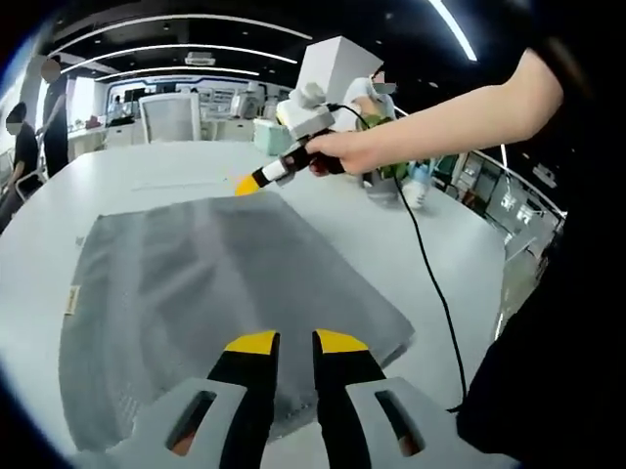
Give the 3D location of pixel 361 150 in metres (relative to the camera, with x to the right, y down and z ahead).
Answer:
(0.073, -0.109, 0.237)

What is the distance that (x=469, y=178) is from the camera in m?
4.76

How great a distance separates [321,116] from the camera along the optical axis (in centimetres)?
23.8

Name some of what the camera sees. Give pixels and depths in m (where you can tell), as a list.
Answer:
- black cable (447, 313)
- grey rectangular terry towel (215, 293): 0.187 m
- white round table (460, 264): 0.381 m

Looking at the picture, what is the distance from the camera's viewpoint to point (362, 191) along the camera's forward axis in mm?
619

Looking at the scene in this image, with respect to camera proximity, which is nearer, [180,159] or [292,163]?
[292,163]

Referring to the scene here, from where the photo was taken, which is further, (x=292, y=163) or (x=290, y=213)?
(x=290, y=213)

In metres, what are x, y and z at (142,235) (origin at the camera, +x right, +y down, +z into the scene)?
(-0.220, -0.003, 0.221)

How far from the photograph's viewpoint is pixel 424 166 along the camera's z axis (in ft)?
1.90

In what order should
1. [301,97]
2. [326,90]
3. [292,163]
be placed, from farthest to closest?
1. [326,90]
2. [292,163]
3. [301,97]

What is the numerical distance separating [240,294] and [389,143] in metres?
0.24

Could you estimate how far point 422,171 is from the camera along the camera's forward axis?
577 millimetres

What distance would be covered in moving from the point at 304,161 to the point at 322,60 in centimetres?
367.5

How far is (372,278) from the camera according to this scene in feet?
0.89

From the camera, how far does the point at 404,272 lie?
30.5 centimetres

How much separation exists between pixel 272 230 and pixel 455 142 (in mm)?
279

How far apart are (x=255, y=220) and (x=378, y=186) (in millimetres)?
407

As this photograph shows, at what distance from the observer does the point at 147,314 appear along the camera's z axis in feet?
0.46
